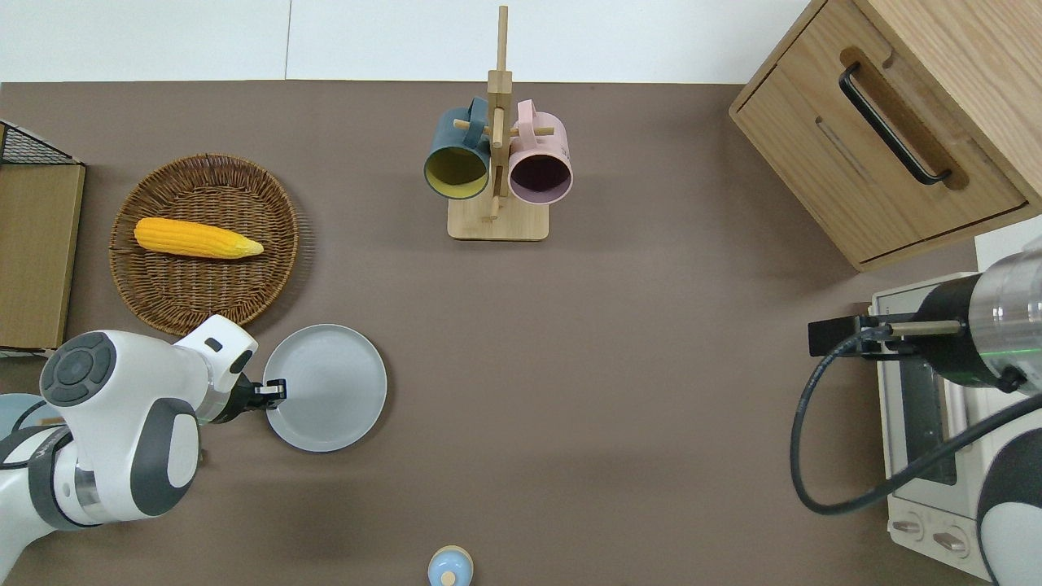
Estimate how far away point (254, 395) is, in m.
0.727
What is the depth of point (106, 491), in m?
0.498
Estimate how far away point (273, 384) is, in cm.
76.0
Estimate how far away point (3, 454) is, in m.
0.514
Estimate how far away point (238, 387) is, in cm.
69.2
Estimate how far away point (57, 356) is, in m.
0.503
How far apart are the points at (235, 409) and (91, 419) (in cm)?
20.6
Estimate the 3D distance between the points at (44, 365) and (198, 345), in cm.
15.4
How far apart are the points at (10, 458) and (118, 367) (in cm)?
13.4
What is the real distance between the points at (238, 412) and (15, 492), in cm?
22.5
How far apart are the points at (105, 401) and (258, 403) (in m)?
0.284
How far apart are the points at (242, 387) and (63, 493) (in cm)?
21.7
